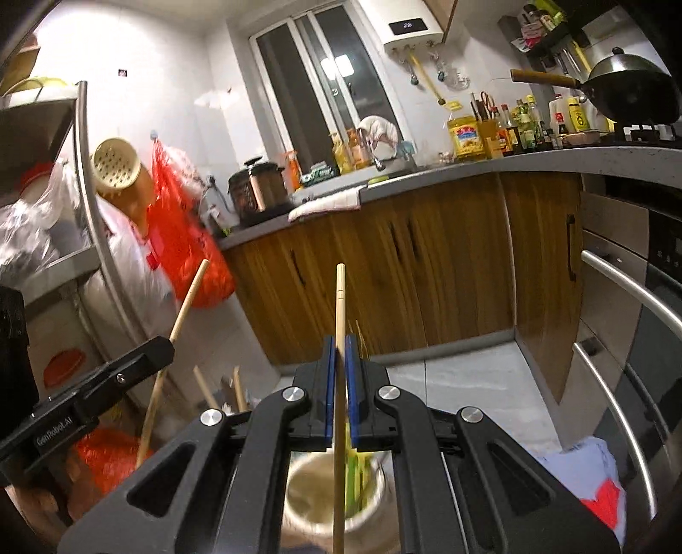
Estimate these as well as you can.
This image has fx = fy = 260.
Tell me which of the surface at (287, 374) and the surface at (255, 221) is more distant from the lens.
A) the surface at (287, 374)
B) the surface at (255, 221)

A

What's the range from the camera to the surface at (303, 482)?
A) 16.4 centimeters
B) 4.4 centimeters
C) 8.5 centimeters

A

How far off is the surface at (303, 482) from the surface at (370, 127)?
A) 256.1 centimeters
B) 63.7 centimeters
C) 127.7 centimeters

C

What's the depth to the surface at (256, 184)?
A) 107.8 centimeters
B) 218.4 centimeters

A

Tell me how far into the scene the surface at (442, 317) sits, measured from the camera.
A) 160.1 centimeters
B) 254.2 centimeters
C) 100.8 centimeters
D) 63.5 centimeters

C

